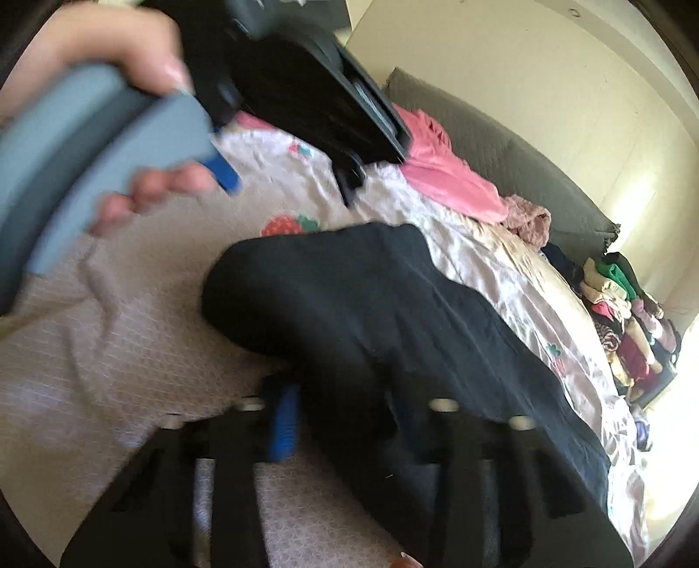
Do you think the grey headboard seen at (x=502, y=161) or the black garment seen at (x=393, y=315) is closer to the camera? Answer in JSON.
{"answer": "black garment"}
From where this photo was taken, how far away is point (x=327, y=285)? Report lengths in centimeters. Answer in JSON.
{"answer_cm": 13.9}
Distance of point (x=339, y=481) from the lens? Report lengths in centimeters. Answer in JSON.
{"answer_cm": 9.6}
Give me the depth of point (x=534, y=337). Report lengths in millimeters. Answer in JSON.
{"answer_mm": 295}
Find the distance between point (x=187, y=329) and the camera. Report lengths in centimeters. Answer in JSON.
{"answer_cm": 11.6}
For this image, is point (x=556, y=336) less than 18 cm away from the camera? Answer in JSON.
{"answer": false}
